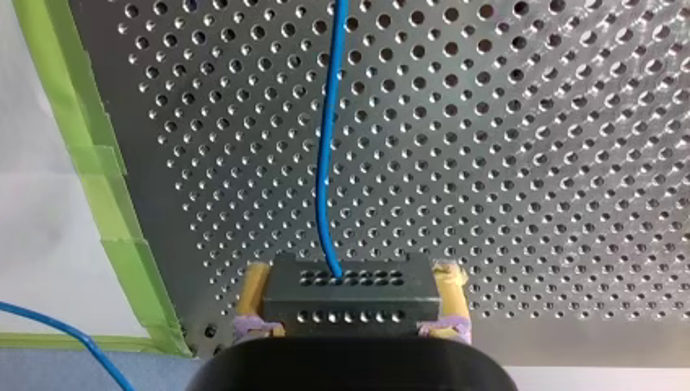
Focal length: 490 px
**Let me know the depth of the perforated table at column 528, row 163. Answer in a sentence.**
The camera is 338 mm from the perforated table at column 528, row 163.

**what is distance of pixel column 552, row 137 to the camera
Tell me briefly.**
324 mm from the camera.

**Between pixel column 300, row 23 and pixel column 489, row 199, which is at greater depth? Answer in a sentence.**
Pixel column 489, row 199 lies farther out.

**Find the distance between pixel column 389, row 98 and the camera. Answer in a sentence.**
I'd estimate 322 mm.

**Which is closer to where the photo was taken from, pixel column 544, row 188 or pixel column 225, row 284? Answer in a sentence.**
I'd say pixel column 544, row 188.

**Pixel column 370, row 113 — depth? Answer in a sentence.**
It's 330 mm away.

